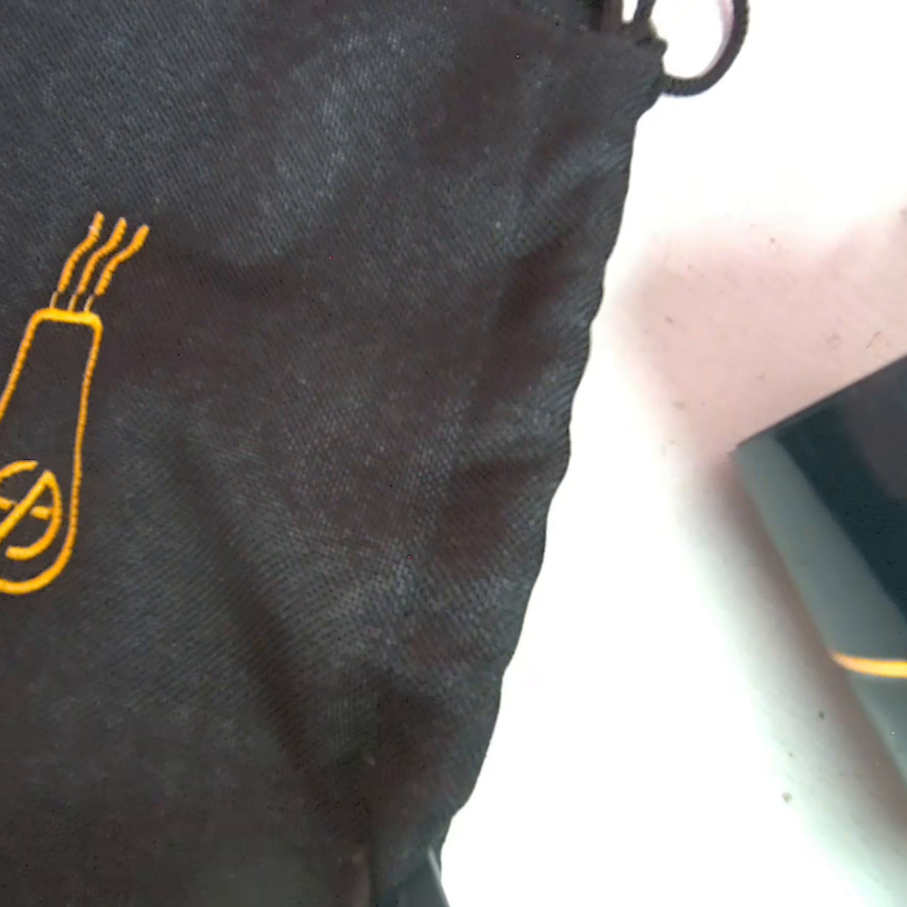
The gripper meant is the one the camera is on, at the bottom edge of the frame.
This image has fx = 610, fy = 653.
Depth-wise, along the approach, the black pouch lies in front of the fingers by 5.9 centimetres.
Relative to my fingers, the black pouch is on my left.
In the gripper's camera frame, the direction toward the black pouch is up.
